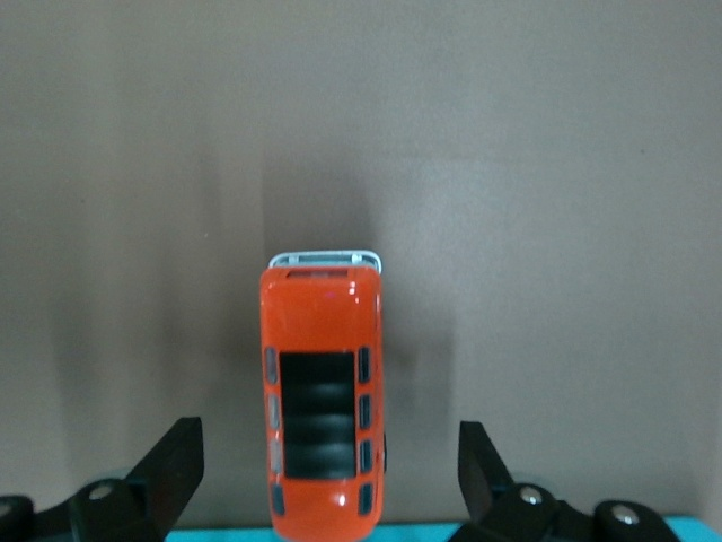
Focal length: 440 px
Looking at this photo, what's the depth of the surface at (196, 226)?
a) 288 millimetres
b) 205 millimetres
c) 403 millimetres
b)
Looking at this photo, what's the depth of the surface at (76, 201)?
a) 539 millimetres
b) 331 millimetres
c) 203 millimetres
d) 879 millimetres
c)
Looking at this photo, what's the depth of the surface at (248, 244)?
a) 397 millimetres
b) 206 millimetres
b)
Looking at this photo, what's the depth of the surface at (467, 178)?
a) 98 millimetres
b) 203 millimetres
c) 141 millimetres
b)
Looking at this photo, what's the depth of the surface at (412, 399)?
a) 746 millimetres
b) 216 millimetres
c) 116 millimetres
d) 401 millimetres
b)
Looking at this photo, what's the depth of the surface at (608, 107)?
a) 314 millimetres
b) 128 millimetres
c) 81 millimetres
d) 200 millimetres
d)
